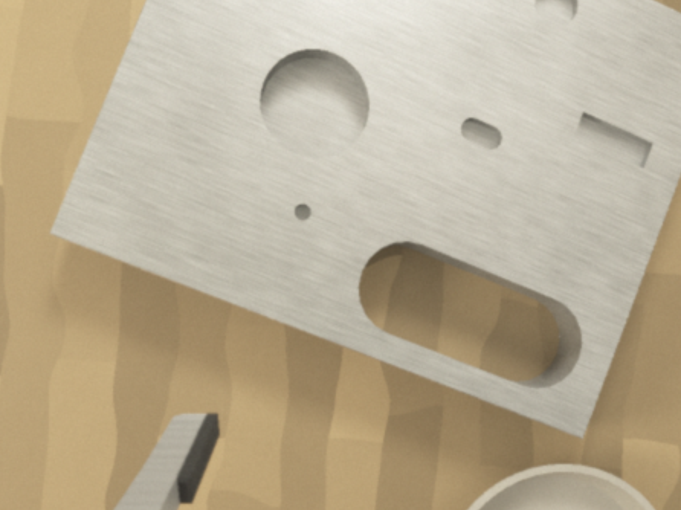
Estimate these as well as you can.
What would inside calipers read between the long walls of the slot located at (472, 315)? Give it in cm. 3.6 cm
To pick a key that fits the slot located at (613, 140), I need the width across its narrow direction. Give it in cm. 1.1 cm
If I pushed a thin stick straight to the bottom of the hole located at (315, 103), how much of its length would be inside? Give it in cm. 1.0 cm
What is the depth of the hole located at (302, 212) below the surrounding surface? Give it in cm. 0.5 cm
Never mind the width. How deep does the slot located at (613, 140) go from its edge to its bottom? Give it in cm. 0.4 cm
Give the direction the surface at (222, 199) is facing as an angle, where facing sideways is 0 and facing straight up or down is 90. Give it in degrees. 90°
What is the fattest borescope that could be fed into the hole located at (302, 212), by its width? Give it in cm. 0.6 cm
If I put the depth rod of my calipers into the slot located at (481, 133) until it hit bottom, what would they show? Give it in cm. 0.5 cm
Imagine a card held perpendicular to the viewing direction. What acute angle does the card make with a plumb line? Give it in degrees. 84°
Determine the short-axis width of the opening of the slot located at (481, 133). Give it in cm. 0.9 cm
